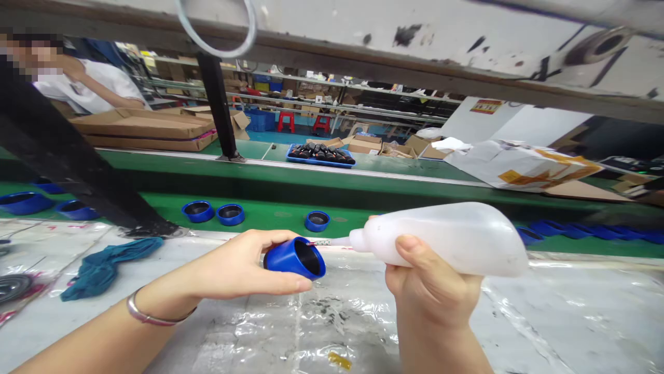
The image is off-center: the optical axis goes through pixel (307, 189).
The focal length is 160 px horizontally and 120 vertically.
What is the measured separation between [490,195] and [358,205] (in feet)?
2.148

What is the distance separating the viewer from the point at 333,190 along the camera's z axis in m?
0.645

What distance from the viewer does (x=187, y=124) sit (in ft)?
2.596

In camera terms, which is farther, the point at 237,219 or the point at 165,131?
the point at 165,131

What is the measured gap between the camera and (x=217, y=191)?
55.5 centimetres

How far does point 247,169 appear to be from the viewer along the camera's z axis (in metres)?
0.661

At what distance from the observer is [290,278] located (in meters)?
0.143

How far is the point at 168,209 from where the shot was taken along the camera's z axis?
0.424 metres

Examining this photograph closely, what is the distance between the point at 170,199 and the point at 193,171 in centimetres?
16.7

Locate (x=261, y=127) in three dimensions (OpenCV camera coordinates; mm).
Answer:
(-946, -1699, 3350)

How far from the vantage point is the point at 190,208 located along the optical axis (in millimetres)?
403

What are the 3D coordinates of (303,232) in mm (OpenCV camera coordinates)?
(-13, 146, 416)

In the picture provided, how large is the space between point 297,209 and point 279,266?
0.314 metres

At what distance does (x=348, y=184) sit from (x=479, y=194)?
2.097ft

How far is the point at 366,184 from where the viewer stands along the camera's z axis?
68.4 centimetres

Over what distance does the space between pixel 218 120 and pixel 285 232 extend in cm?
55.6

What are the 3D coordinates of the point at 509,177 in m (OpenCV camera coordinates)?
(0.939, -0.073, 0.760)

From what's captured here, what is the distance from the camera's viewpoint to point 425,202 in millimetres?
728

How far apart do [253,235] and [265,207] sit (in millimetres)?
299
